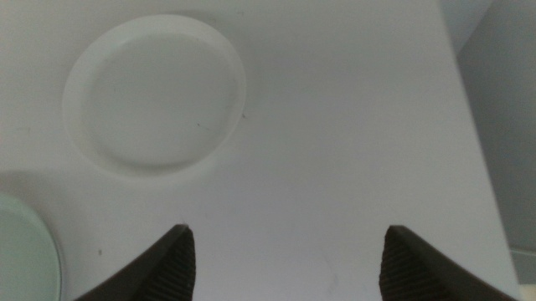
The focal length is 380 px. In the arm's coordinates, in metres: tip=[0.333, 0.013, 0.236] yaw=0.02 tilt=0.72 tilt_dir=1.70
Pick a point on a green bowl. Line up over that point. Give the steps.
Green bowl: pixel (25, 251)
Going straight down, the gripper lands at: (301, 278)
Gap right in the picture ≈ -0.262 m
Gap up in the picture ≈ 0.025 m
Picture right, in the arm's axes = (cos(yaw), sin(yaw)) = (cos(0.02), sin(0.02)) = (1.000, 0.020)
Picture up, in the arm's axes = (-sin(yaw), cos(yaw)) = (-0.020, 1.000)
Move = gap right × picture right + gap up × picture up = -0.262 × (1.000, 0.020) + 0.025 × (-0.020, 1.000) = (-0.263, 0.020) m
Goal = tip + move = (0.333, 0.013) + (-0.263, 0.020) = (0.070, 0.033) m
Length of the move = √((-0.263)² + 0.020²) = 0.264 m
Lined up to begin with (within 0.02 m)? 0.264 ≥ 0.02, so no
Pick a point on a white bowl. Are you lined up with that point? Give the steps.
White bowl: pixel (155, 94)
Going straight down, the gripper lands at: (301, 278)
Gap right in the picture ≈ -0.150 m
Gap up in the picture ≈ 0.188 m
Picture right, in the arm's axes = (cos(yaw), sin(yaw)) = (cos(0.02), sin(0.02)) = (1.000, 0.020)
Picture up, in the arm's axes = (-sin(yaw), cos(yaw)) = (-0.020, 1.000)
Move = gap right × picture right + gap up × picture up = -0.150 × (1.000, 0.020) + 0.188 × (-0.020, 1.000) = (-0.154, 0.185) m
Goal = tip + move = (0.333, 0.013) + (-0.154, 0.185) = (0.179, 0.198) m
Length of the move = √((-0.154)² + 0.185²) = 0.241 m
Lined up (within 0.02 m)? 0.241 ≥ 0.02, so no
